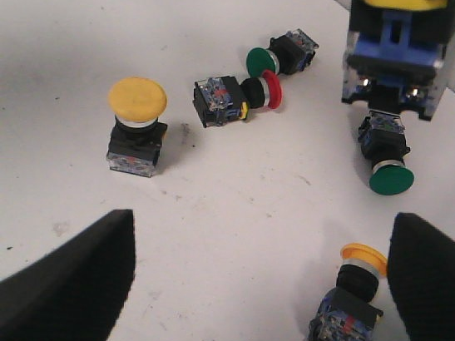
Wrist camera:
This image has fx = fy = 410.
Q: To pick up the yellow button located at 137,99, how wide is it across?
A. 5.8 centimeters B. 3.7 centimeters
A: B
Q: Looking at this photo, what's the depth of the yellow button located at 137,99?
A. 44.5 centimeters B. 27.4 centimeters C. 72.2 centimeters
A: B
